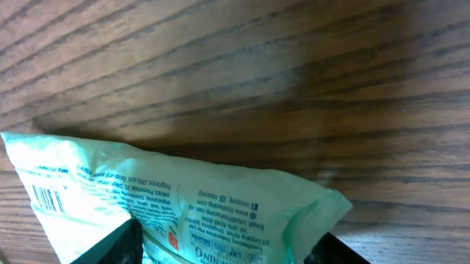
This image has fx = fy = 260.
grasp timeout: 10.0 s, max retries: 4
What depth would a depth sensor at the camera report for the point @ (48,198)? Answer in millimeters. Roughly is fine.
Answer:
116mm
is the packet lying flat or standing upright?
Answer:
lying flat
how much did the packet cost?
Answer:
can't tell from the photo
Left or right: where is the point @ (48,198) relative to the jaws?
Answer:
Left
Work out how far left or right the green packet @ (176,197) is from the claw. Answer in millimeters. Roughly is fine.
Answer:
17mm to the left
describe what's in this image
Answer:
A pale mint-green plastic packet with small printed text lies on a dark brown wood-grain surface, with dark gripper fingertips at the bottom edge.
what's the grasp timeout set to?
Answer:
10.0 s
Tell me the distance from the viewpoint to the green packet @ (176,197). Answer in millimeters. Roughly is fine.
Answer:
82mm
